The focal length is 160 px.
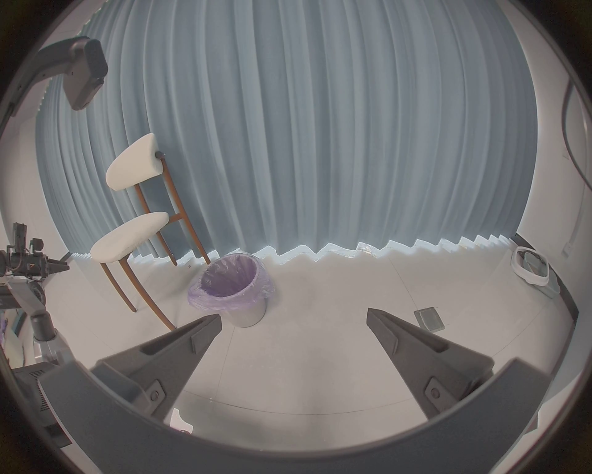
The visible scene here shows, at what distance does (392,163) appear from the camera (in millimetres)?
649

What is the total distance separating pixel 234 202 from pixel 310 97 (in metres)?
0.603

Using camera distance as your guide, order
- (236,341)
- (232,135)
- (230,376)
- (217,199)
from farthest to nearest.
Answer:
(217,199), (232,135), (236,341), (230,376)

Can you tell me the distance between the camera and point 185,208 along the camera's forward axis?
731mm

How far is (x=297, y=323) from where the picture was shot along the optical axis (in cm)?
58.2

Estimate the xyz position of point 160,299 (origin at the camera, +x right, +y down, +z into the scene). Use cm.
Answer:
(-70.7, 32.4, 64.9)

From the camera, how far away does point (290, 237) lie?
37.04 inches

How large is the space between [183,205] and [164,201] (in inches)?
5.98

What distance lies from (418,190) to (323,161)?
54.7 cm

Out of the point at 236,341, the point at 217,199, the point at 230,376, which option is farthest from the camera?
the point at 217,199

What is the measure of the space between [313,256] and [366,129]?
0.702 m

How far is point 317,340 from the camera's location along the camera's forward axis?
518mm

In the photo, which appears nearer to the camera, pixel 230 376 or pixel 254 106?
pixel 230 376

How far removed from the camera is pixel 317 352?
0.481m

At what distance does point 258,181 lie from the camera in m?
0.795

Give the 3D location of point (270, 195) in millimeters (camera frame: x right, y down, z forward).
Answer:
(-123, -206, 764)

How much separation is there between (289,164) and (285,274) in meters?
0.546

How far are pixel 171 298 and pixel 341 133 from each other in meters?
1.123

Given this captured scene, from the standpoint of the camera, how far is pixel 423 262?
817 mm

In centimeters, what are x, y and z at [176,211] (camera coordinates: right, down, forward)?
(-66.8, -14.6, 76.9)

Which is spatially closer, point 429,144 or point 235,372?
point 235,372

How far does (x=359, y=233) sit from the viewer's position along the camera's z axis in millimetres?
892
